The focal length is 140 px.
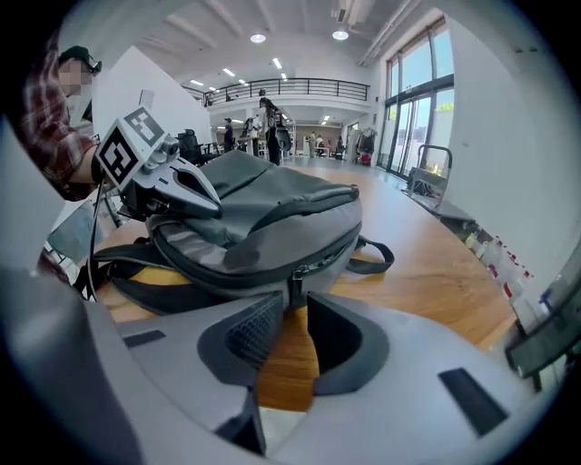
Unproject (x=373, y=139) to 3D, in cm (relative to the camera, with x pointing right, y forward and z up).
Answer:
(309.7, 429.0, 337.8)

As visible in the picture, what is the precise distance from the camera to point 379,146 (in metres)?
4.40

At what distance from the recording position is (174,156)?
16.6 cm

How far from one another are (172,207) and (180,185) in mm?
33

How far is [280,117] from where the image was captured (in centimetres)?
206.5

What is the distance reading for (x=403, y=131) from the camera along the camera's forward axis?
293.5 cm

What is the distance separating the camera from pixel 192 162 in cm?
238.8

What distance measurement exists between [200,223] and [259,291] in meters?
0.14

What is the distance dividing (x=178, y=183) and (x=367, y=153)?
6.20 metres

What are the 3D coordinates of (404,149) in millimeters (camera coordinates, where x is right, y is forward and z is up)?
(3266, 3031, 2283)

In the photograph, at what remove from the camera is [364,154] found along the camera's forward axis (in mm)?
4761

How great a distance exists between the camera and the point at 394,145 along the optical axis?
3515 mm

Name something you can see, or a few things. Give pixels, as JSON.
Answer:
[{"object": "brown wooden tabletop", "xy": [435, 263]}, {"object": "soft grey fabric backpack", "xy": [271, 204]}]

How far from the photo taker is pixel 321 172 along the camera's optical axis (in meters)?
0.82
